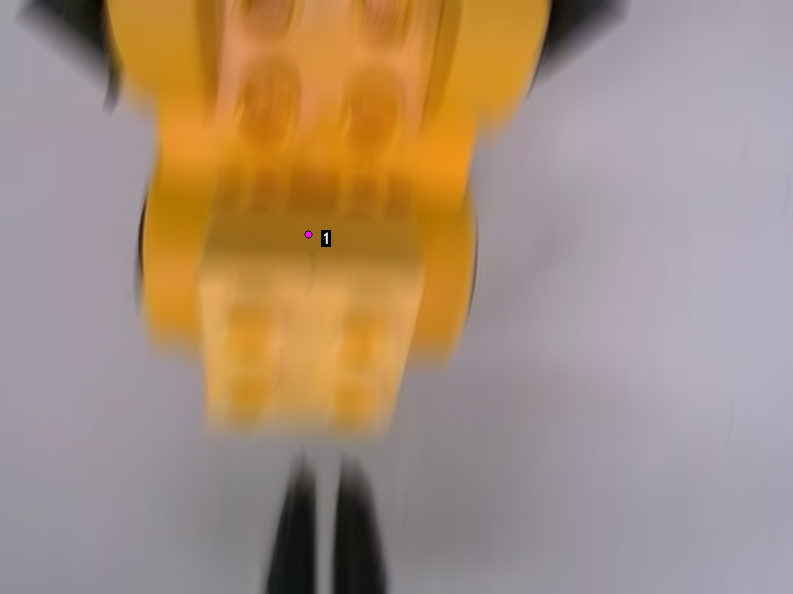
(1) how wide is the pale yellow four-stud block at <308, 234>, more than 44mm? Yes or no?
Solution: No
